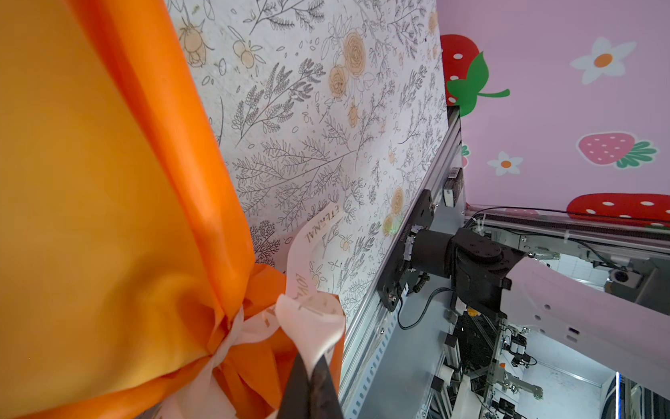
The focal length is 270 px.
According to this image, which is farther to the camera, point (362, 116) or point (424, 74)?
point (424, 74)

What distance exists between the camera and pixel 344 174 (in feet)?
0.95

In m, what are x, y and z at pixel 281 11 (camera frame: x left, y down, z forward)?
(0.041, -0.138, 0.198)

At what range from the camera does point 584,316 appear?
283 millimetres

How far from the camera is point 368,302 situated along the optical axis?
0.38 m

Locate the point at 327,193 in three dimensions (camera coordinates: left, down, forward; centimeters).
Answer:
(1.0, -1.5, 27.1)

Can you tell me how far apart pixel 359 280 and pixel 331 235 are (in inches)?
3.69

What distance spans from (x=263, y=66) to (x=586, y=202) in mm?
705

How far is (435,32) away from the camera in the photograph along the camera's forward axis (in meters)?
0.44

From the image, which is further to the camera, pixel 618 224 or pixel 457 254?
pixel 618 224

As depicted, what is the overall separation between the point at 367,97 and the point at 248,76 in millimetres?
159

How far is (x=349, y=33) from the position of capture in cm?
26.6

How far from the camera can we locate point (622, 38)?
0.42 meters

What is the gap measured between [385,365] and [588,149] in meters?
0.51

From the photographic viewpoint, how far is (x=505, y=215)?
0.71 meters

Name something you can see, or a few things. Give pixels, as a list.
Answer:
- bouquet (62, 209)
- cream ribbon (310, 313)

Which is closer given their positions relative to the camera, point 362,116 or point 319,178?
point 319,178

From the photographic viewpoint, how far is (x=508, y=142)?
59.5cm
